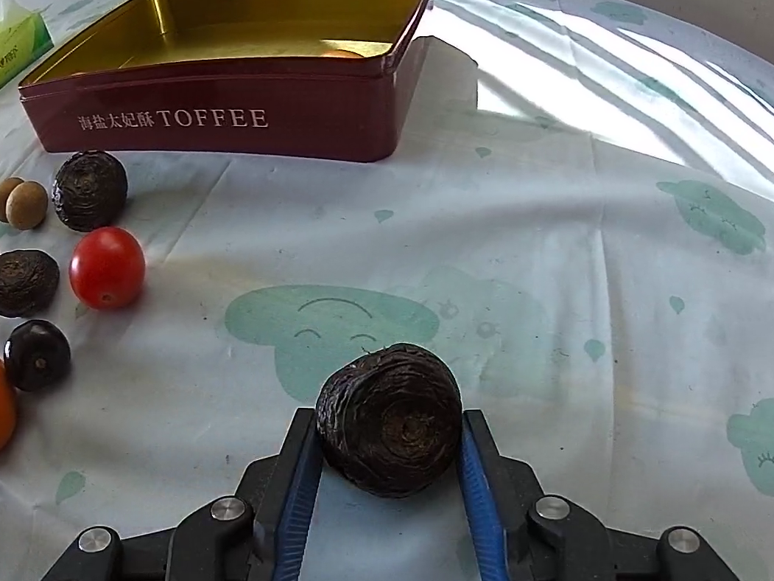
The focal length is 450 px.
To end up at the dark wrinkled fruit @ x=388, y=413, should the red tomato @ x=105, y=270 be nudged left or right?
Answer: right
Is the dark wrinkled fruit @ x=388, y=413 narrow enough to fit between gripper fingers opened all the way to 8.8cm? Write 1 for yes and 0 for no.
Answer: 1
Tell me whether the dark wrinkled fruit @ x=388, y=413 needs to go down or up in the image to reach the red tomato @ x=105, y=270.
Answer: up
